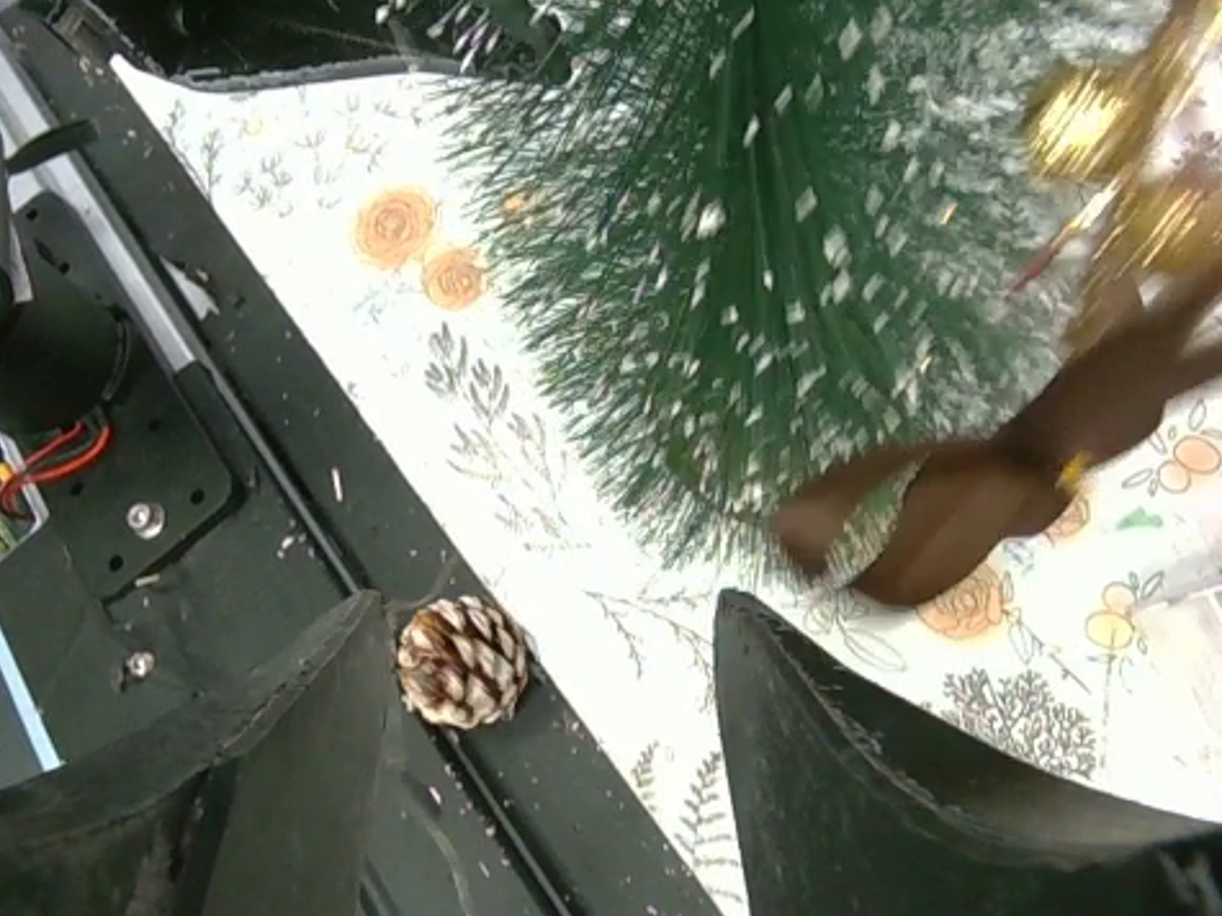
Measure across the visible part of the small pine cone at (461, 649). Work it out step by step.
True span ≈ 4.2 cm
Edges: (461, 598), (461, 726)
Apparent span = 726 - 598 = 128 px
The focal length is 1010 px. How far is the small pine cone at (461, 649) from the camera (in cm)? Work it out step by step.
Distance = focal length · true span / apparent span = 1010 · 4.2 / 128 = 33.1 cm
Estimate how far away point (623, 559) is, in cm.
33.7
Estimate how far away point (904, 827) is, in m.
0.069
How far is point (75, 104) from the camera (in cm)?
49.8
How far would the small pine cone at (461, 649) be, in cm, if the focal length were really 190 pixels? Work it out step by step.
Distance = focal length · true span / apparent span = 190 · 4.2 / 128 = 6.2 cm
